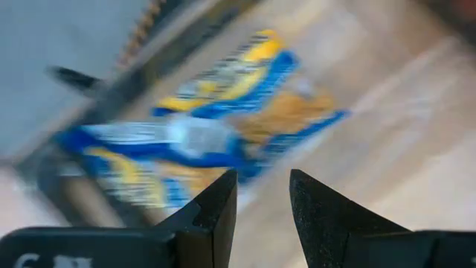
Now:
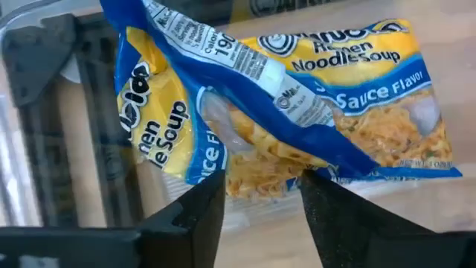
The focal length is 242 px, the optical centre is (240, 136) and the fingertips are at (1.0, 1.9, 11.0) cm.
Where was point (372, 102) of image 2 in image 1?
[265, 96]
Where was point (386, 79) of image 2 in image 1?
[266, 78]
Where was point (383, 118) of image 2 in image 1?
[279, 103]
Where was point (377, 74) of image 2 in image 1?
[259, 78]
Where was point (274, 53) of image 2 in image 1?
[188, 99]
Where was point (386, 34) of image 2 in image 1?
[255, 48]
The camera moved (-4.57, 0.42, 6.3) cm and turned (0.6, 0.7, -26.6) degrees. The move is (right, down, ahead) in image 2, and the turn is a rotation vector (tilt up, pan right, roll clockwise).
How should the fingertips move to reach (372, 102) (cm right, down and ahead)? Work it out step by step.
Same point in image 1: (265, 96)
Lens distortion: small
Corrected for the turn = (265, 96) rotated by (-0.6, -0.7, 26.6) degrees = (277, 113)
Shift in x = 277 − 372 = -95 px
Pixels from centre = 277 − 240 = 37 px
Depth = (focal length × move right − pixels from centre × move ahead) / shift = (242 × (-4.57) − 37 × 6.3) / (-95) = (-1105.94 − 233.1) / (-95) = -1339.04 / (-95) = 14.1 cm
Right of the camera = (x − centre x) × depth / focal length = (372 − 240) × 14.1 / 242 = 7.7 cm
Down from the camera = (y − centre y) × depth / focal length = (102 − 136) × 14.1 / 242 = -2.0 cm
Offset = (right, down, depth) − fingertips = (7.7, -2.0, 14.1) − (1.0, 1.9, 11.0) = (6.7, -3.9, 3.1) cm
Between the fingers? no
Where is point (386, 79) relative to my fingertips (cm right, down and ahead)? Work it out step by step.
Same point in image 1: (266, 78)
Lens distortion: small
Corrected for the turn = (266, 78) rotated by (-0.6, -0.7, 26.6) degrees = (286, 98)
Shift in x = 286 − 386 = -100 px
Pixels from centre = 286 − 240 = 46 px
Depth = (focal length × move right − pixels from centre × move ahead) / shift = (242 × (-4.57) − 46 × 6.3) / (-100) = (-1105.94 − 289.8) / (-100) = -1395.74 / (-100) = 14.0 cm
Right of the camera ≈ 8.6 cm
Down from the camera ≈ -3.3 cm
Offset = (right, down, depth) − fingertips = (8.6, -3.3, 14.0) − (1.0, 1.9, 11.0) = (7.6, -5.2, 3.0) cm
Between the fingers? no
